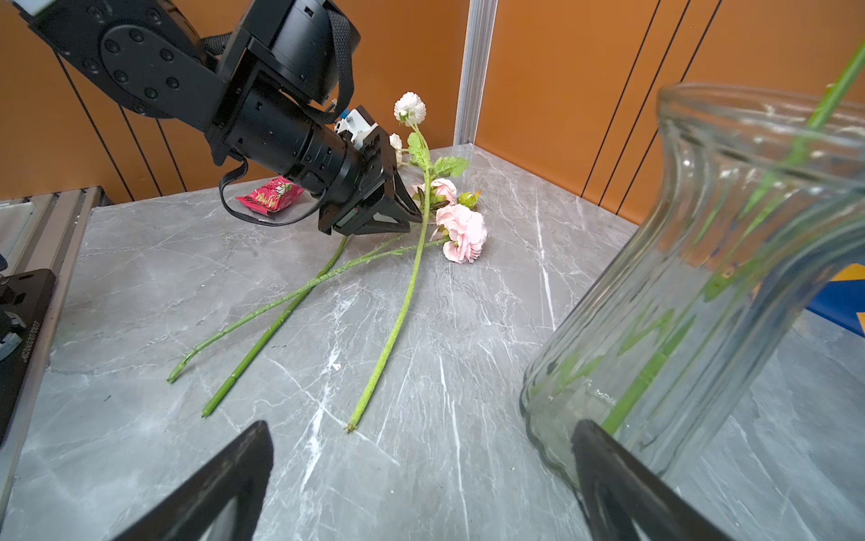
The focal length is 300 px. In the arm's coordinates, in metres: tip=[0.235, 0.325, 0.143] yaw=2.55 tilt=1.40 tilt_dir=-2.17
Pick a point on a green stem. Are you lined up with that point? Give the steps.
Green stem: at (241, 369)
Going straight down, the gripper lands: below the image
Error right in the image: about -0.139 m
Error up in the image: about 0.108 m
Image right, in the arm's axes = (cos(yaw), sin(yaw)) = (cos(2.55), sin(2.55)) = (-0.830, 0.558)
Image up, in the arm's axes = (-sin(yaw), cos(yaw)) = (-0.558, -0.830)
Move = error right * image right + error up * image up = -0.139 * (-0.830, 0.558) + 0.108 * (-0.558, -0.830) = (0.055, -0.167) m
Goal = tip + move = (0.235, 0.325) + (0.055, -0.167) = (0.290, 0.158) m
Distance to move = sqrt(0.055^2 + (-0.167)^2) = 0.176 m
Lined up (within 0.02 m)? 0.176 >= 0.02, so no
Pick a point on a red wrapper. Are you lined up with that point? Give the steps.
Red wrapper: at (280, 192)
Going straight down, the gripper lands: below the image
Error right in the image: about -0.195 m
Error up in the image: about 0.367 m
Image right, in the arm's axes = (cos(yaw), sin(yaw)) = (cos(2.55), sin(2.55)) = (-0.830, 0.558)
Image up, in the arm's axes = (-sin(yaw), cos(yaw)) = (-0.558, -0.830)
Move = error right * image right + error up * image up = -0.195 * (-0.830, 0.558) + 0.367 * (-0.558, -0.830) = (-0.043, -0.413) m
Goal = tip + move = (0.235, 0.325) + (-0.043, -0.413) = (0.192, -0.088) m
Distance to move = sqrt((-0.043)^2 + (-0.413)^2) = 0.415 m
Lined up (within 0.02 m)? 0.415 >= 0.02, so no
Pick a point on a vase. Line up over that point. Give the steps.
Vase: at (650, 363)
Going straight down, the gripper lands: below the image
Error right in the image: about 0.112 m
Error up in the image: about 0.043 m
Image right, in the arm's axes = (cos(yaw), sin(yaw)) = (cos(2.55), sin(2.55)) = (-0.830, 0.558)
Image up, in the arm's axes = (-sin(yaw), cos(yaw)) = (-0.558, -0.830)
Move = error right * image right + error up * image up = 0.112 * (-0.830, 0.558) + 0.043 * (-0.558, -0.830) = (-0.117, 0.027) m
Goal = tip + move = (0.235, 0.325) + (-0.117, 0.027) = (0.118, 0.352) m
Distance to move = sqrt((-0.117)^2 + 0.027^2) = 0.120 m
Lined up before moving (within 0.02 m)? 0.120 >= 0.02, so no
